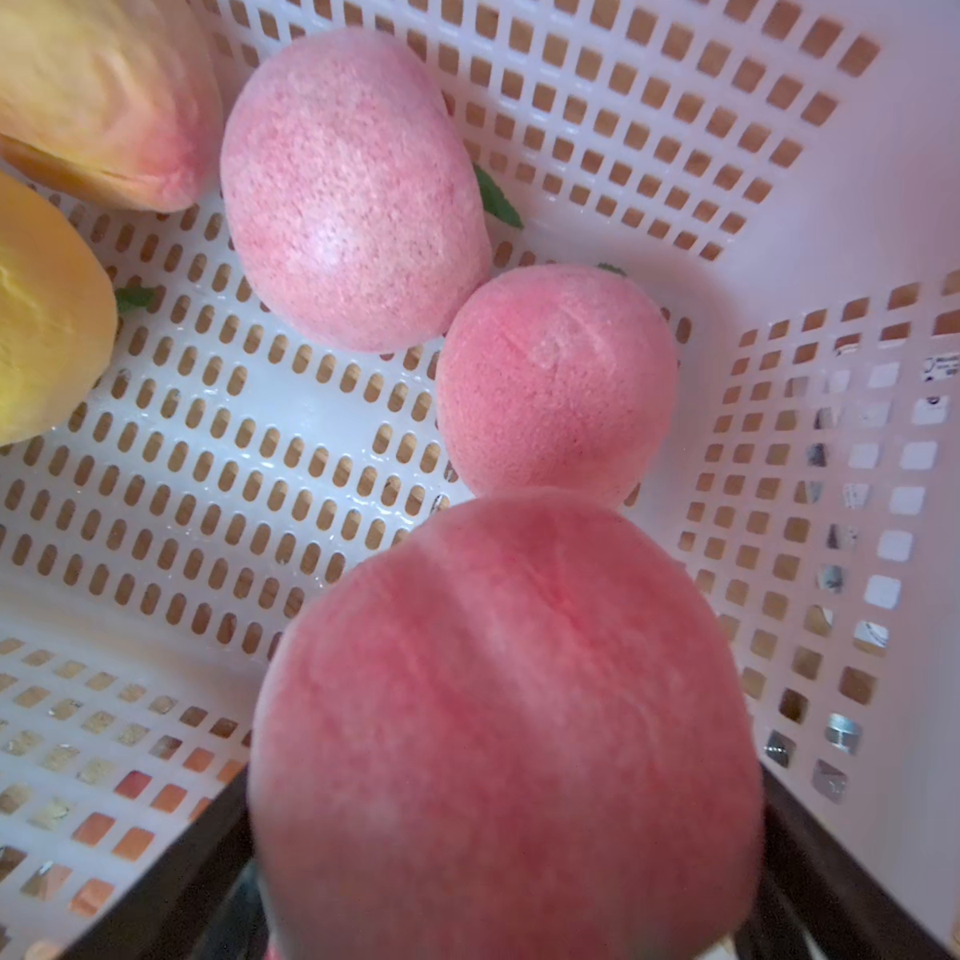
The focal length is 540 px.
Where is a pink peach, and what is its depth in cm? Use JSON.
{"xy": [505, 794], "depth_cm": 6.5}
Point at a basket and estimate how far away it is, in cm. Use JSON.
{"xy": [835, 171], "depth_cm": 15.4}
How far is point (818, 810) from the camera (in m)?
0.117
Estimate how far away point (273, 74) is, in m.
0.137
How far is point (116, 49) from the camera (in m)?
0.147
